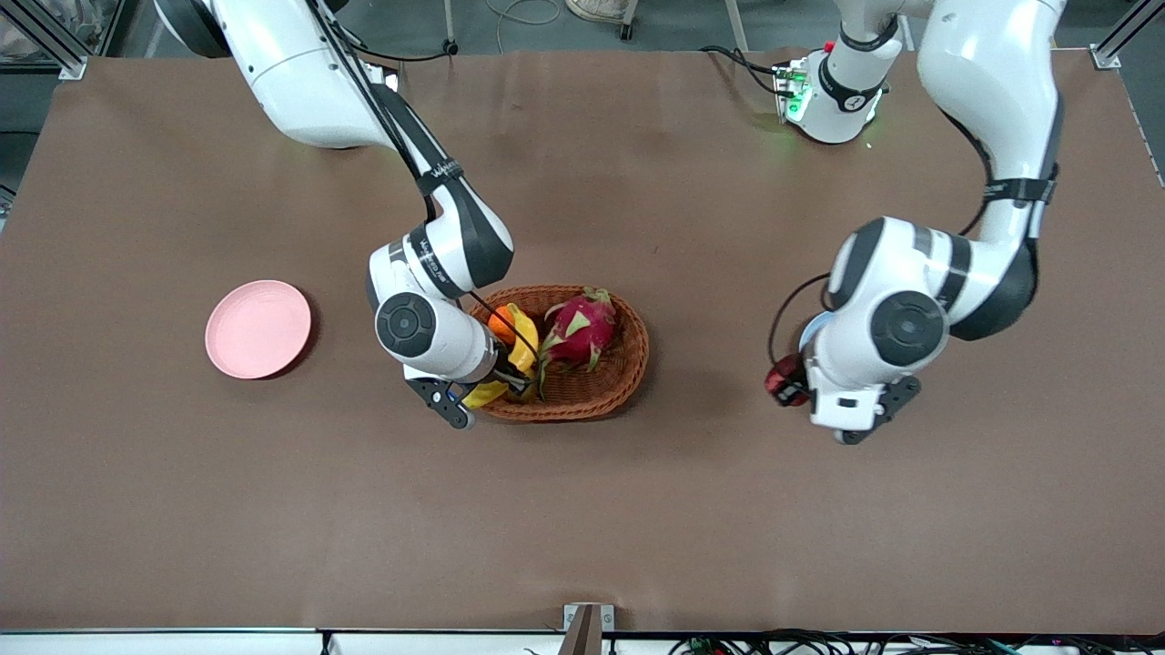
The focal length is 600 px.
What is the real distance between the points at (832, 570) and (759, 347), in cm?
39.6
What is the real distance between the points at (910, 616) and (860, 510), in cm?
17.0
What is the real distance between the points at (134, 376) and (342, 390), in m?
0.397
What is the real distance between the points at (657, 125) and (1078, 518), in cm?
104.4
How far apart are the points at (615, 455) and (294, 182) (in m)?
0.880
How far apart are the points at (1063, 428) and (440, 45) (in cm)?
236.1
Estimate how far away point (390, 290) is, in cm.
66.6
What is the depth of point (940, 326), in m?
0.543
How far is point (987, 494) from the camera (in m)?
1.022
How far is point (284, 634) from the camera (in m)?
0.967
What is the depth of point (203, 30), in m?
0.659
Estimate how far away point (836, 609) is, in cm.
96.3
